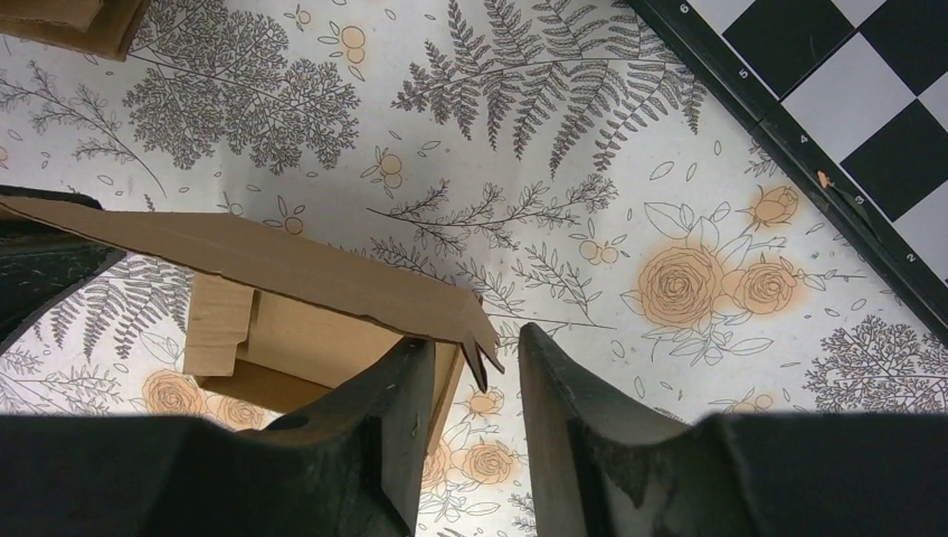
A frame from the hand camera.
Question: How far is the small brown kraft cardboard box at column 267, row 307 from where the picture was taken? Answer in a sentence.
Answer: The camera is separated from the small brown kraft cardboard box at column 267, row 307 by 26 cm.

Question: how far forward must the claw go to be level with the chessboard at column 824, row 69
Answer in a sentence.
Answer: The along-axis distance from the fingertips to the chessboard at column 824, row 69 works out to 10 cm.

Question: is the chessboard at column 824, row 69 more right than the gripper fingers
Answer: Yep.

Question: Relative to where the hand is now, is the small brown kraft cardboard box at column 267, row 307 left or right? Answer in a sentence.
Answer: The small brown kraft cardboard box at column 267, row 307 lies to the gripper's left.

